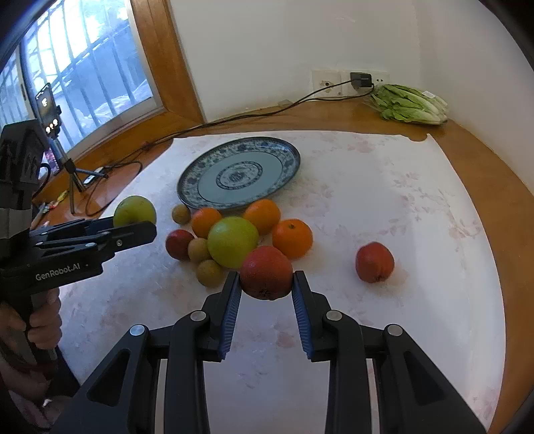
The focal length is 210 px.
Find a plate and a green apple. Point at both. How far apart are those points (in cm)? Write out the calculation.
Plate: pixel (239, 174), depth ~ 28.4 cm
Green apple: pixel (233, 241), depth ~ 16.4 cm
Offset in the image plane ~ 8.7 cm
Depth offset = 28.4 - 16.4 = 12.0 cm
Straight-line distance = sqrt(offset in the image plane**2 + depth offset**2) = sqrt(8.7**2 + 12.0**2) = 14.8 cm
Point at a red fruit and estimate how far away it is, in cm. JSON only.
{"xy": [179, 244], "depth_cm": 18.9}
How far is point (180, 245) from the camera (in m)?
0.189
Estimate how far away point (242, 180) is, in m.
0.273
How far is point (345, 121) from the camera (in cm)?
38.5
